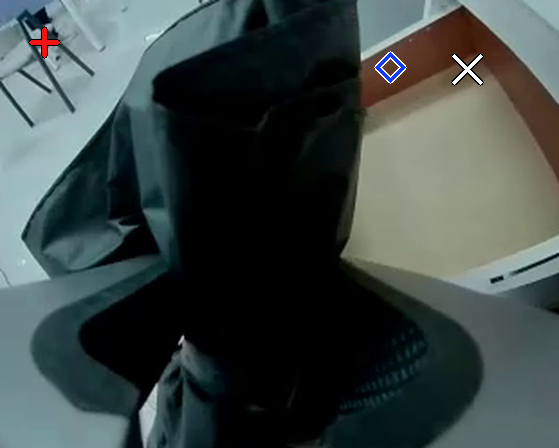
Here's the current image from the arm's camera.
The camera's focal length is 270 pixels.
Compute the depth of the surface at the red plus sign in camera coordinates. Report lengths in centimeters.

100 centimeters.

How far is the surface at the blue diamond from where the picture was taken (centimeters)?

33 centimeters.

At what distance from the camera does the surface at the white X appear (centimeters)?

31 centimeters.

